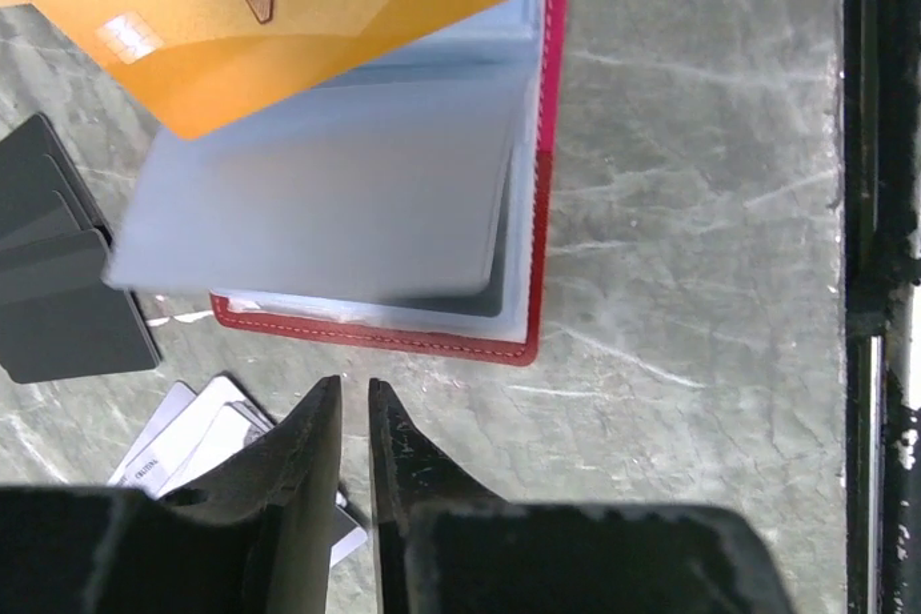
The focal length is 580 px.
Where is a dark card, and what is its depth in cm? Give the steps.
Position in the image: (60, 325)
Opposite edges: (32, 246), (67, 377)
Apparent span = sqrt((67 - 32)^2 + (377 - 246)^2) = 136 px
Real span: about 5.5 cm
Depth = focal length * real span / apparent span = 580 * 5.5 / 136 = 23.5 cm
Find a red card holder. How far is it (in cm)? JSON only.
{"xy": [345, 333], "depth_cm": 17.7}
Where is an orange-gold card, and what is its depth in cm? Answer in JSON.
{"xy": [208, 59], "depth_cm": 11.4}
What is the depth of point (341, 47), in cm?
10.9
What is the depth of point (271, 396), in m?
0.201
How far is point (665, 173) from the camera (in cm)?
13.1
